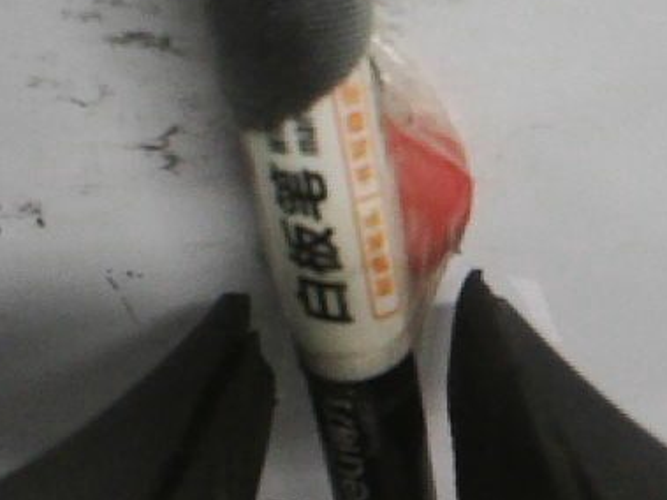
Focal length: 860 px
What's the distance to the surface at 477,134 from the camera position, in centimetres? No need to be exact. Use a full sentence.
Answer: The distance from the camera to the surface at 477,134 is 12cm.
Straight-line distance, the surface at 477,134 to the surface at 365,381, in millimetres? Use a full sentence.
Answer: Measured point to point, the surface at 477,134 and the surface at 365,381 are 37mm apart.
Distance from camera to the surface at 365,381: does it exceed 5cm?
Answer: yes
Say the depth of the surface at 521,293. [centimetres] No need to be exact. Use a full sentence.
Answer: The distance from the camera to the surface at 521,293 is 13cm.
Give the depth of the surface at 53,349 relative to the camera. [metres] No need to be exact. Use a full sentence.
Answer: The distance between the lens and the surface at 53,349 is 0.14m.
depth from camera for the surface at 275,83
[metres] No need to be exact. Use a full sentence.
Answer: From where the picture was taken, the surface at 275,83 is about 0.09m away.
